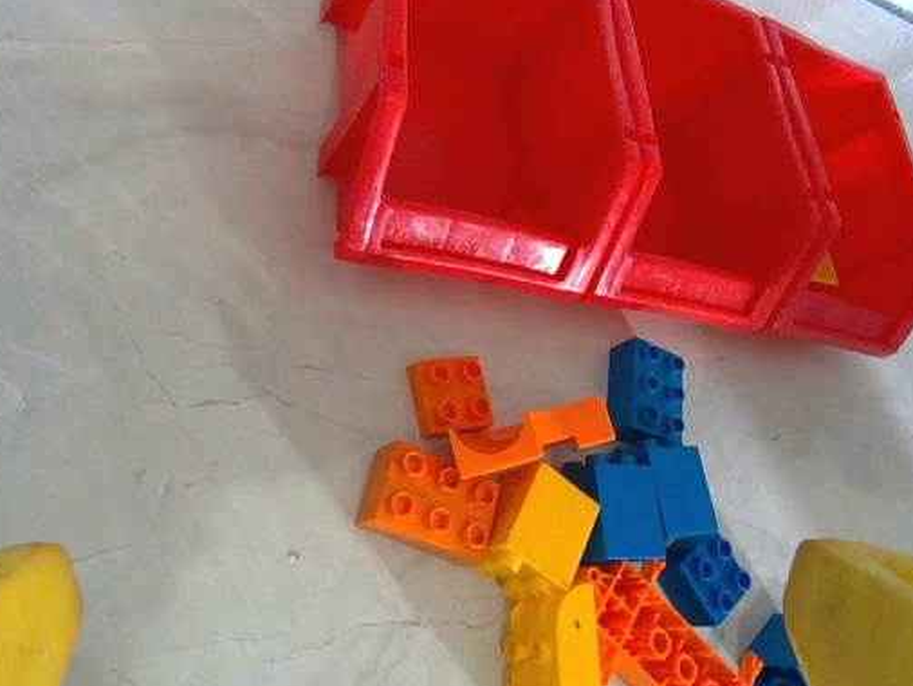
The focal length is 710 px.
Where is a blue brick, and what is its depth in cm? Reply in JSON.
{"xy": [645, 374], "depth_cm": 33.8}
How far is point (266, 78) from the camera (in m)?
0.326
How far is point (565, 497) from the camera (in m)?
0.279
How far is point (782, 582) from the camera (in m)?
0.360
